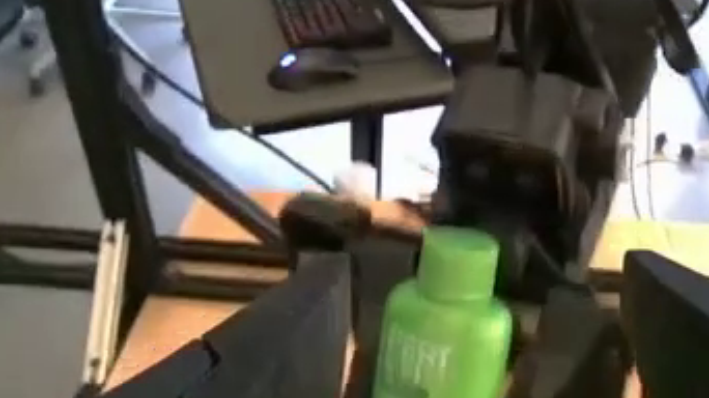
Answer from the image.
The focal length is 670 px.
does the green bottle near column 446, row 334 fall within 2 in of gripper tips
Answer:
No
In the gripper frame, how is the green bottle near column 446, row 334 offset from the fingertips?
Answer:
0.3 in to the left, 2.2 in down, 2.5 in forward
